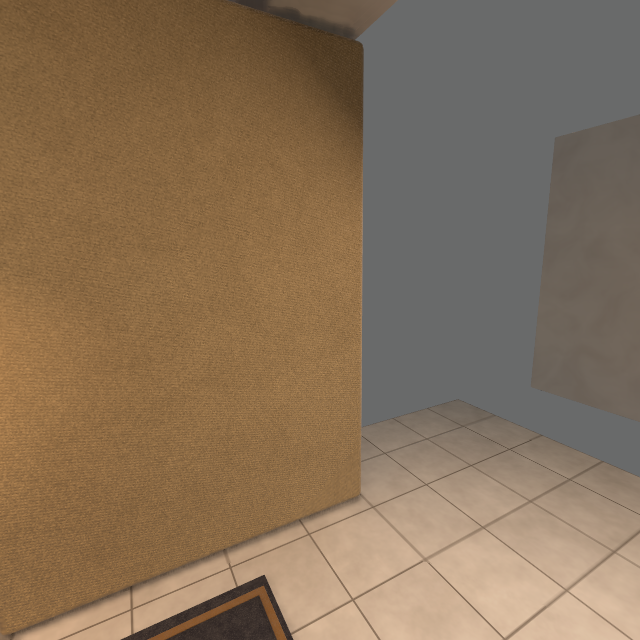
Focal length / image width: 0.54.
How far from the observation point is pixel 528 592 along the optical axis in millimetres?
1865

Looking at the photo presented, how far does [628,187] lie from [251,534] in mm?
4553

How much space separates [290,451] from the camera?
2255mm

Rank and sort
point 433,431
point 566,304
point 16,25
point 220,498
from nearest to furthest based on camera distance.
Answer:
point 16,25 → point 220,498 → point 433,431 → point 566,304

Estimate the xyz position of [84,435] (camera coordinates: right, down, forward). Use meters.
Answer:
(-1.113, 0.546, 1.696)

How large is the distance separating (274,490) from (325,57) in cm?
253.9

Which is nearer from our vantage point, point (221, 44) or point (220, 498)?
point (221, 44)

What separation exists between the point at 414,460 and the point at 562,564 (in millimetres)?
1188

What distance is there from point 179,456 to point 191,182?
1.42 meters

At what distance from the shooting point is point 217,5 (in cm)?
168.1

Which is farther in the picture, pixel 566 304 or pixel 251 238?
pixel 566 304

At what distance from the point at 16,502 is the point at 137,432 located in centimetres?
54.6

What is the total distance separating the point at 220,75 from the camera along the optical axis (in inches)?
68.24

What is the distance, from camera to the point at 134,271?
1689mm

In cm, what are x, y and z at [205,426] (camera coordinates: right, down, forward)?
(-62.8, 58.4, 196.9)

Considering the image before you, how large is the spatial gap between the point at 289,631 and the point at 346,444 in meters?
1.04

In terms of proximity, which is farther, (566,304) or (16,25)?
(566,304)

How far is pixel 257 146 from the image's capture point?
186.8 centimetres

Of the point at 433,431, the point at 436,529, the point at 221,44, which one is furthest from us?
the point at 433,431

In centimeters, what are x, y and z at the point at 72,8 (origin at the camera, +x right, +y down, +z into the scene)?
(-99.3, -125.0, 144.0)

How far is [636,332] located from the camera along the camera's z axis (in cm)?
360.6

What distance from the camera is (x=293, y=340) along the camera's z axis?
7.033 ft

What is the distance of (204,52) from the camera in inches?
66.36
